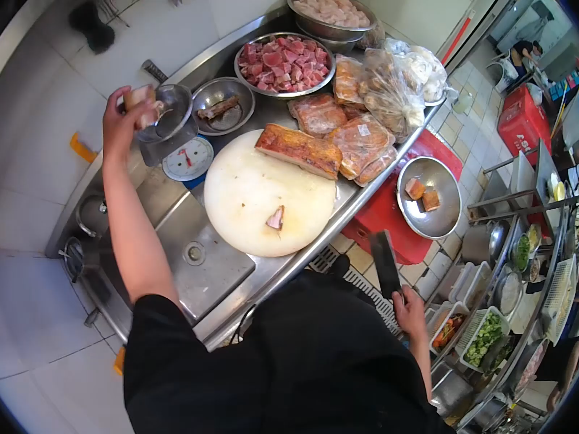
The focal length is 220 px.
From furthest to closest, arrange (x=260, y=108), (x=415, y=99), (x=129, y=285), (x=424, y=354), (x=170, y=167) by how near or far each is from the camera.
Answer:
1. (x=260, y=108)
2. (x=170, y=167)
3. (x=415, y=99)
4. (x=424, y=354)
5. (x=129, y=285)

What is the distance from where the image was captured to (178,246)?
1.094 metres

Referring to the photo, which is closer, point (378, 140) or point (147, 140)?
point (147, 140)

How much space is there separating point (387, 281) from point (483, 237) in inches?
46.98

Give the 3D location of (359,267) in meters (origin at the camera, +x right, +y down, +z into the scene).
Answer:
(0.480, 0.347, 1.454)

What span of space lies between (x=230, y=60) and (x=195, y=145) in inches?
14.25

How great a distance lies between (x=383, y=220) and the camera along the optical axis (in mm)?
949

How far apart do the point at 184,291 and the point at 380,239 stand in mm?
936

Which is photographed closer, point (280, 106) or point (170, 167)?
point (170, 167)

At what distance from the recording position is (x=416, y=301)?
454 mm

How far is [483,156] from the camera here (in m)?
1.567

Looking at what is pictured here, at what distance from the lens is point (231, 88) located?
2.077 feet

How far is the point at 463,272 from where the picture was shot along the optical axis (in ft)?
3.685

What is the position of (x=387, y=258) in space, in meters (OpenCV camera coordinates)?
(0.248, 0.107, 0.526)

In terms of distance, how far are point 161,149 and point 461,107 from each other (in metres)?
2.543

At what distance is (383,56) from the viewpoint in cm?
51.5

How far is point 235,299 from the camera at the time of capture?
25.78 inches

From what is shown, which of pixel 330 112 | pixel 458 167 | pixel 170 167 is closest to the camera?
pixel 170 167

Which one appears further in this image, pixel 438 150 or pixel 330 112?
pixel 438 150

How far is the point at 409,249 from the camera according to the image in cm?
92.6

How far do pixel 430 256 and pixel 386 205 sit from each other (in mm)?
913

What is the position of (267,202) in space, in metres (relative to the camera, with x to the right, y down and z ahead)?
(-0.061, -0.039, 0.609)

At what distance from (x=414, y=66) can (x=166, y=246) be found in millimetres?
1393
